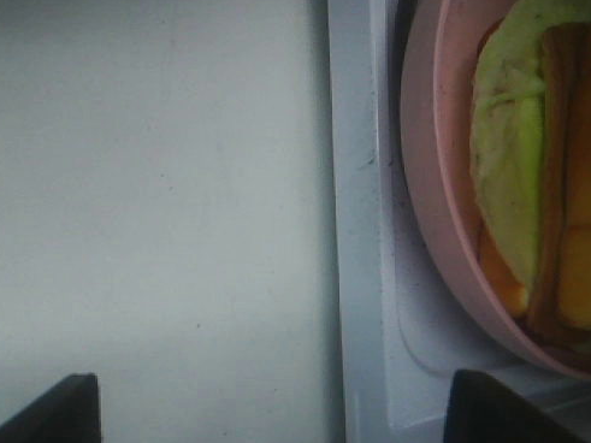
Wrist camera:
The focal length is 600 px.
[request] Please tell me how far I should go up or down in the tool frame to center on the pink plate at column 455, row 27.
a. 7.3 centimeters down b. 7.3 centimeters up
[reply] b
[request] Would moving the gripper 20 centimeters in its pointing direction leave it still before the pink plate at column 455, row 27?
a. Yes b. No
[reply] b
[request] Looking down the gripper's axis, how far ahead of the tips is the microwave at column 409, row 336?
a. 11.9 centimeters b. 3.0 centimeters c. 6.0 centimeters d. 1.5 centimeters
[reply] a
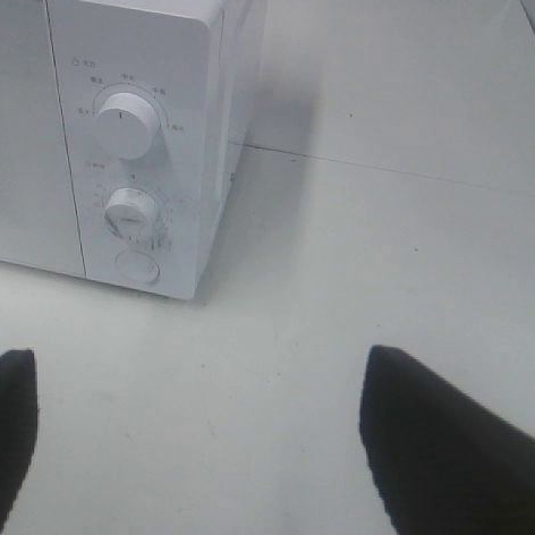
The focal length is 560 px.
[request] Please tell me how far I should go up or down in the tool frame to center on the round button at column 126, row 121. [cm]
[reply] 1.9 centimeters up
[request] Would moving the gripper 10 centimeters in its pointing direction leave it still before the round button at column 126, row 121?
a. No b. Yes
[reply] b
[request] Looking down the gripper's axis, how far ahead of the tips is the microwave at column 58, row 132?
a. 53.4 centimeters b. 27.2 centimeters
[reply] b
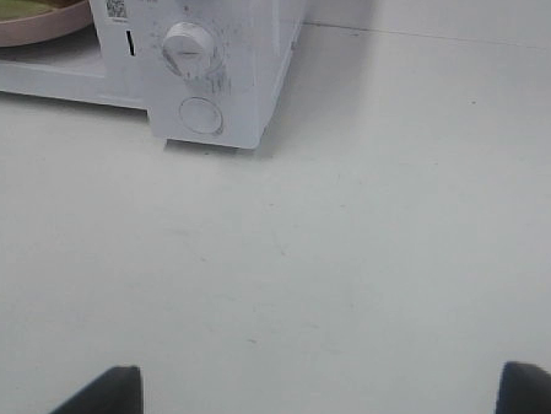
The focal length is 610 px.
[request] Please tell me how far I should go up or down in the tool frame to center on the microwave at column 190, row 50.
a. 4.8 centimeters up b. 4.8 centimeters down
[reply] a
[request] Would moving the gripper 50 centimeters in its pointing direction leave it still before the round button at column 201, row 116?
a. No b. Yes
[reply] a
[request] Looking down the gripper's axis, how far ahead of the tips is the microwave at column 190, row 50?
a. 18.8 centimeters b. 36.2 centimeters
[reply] b
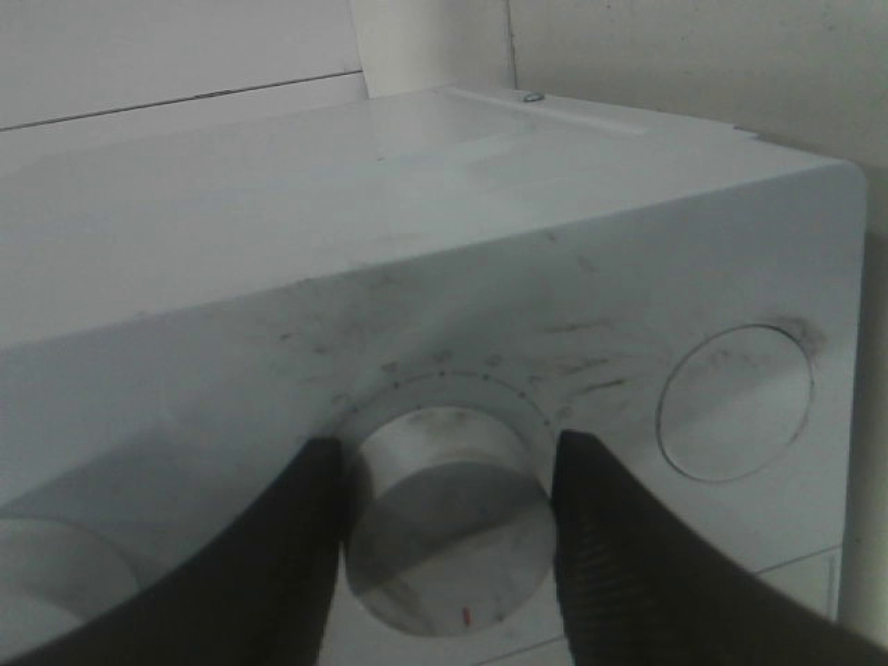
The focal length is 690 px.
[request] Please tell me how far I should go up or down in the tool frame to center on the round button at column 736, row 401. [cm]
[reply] 0.4 centimeters up
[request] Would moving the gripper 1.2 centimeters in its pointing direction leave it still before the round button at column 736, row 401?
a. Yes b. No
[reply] a
